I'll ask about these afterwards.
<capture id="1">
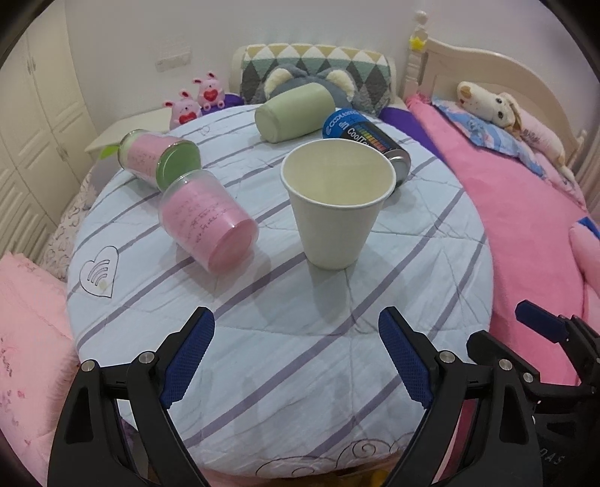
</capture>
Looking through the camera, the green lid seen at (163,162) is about 20.3 centimeters away.
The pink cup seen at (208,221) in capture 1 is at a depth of 15.6 centimeters.
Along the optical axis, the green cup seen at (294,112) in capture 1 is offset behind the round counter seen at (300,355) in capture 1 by 12.6 centimeters.
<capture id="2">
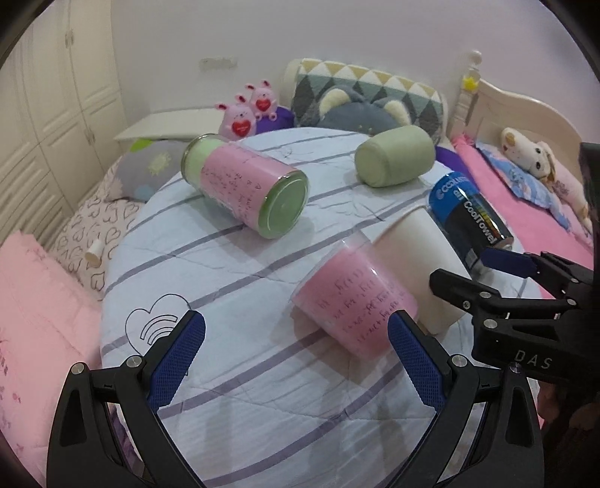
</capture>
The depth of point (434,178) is 30.9 centimeters.
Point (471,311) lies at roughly 9.5 centimeters from the camera.
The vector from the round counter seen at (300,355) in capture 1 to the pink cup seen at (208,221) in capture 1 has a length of 11.5 centimeters.
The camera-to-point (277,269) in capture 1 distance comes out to 19.2 centimeters.
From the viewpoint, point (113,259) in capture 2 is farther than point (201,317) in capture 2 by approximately 8.2 centimeters.
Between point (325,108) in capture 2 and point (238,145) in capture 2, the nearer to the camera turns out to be point (238,145) in capture 2.
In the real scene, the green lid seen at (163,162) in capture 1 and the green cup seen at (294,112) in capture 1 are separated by 18.2 centimeters, point to point.
